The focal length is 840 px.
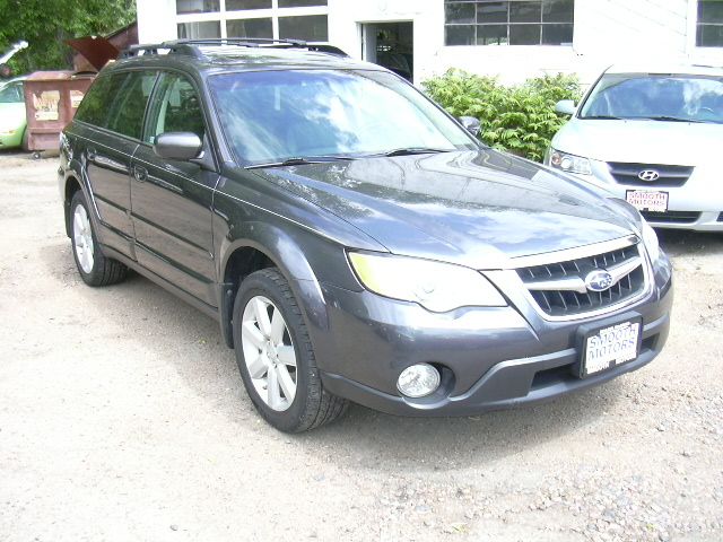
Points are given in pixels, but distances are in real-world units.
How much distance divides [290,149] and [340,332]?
4.30 feet

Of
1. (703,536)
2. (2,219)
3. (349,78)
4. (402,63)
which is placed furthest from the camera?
(402,63)

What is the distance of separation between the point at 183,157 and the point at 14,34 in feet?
65.4

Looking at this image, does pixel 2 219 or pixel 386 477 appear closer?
pixel 386 477

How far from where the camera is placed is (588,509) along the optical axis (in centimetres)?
313

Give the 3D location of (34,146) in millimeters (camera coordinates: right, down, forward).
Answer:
(-5594, -2135, 14367)

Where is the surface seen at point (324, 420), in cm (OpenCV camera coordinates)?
(-16, 65, 362)

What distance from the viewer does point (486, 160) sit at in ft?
14.8

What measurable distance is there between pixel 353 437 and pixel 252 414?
54 centimetres

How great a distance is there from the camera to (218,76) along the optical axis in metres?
4.47

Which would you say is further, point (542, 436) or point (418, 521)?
point (542, 436)

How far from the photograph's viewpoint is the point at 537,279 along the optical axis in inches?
128

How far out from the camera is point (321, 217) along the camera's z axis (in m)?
3.45

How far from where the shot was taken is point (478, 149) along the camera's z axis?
4816 mm

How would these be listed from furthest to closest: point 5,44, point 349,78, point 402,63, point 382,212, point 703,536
point 5,44
point 402,63
point 349,78
point 382,212
point 703,536

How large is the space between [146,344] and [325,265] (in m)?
2.05

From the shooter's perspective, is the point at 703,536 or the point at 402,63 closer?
the point at 703,536

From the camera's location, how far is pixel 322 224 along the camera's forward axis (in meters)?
3.42

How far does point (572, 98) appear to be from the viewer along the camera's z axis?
440 inches

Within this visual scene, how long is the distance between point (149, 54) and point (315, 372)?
115 inches

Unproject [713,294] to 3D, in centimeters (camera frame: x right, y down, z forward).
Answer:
(241, 16, 576)

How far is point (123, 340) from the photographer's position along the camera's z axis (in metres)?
5.06

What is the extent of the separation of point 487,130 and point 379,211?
7.60 m
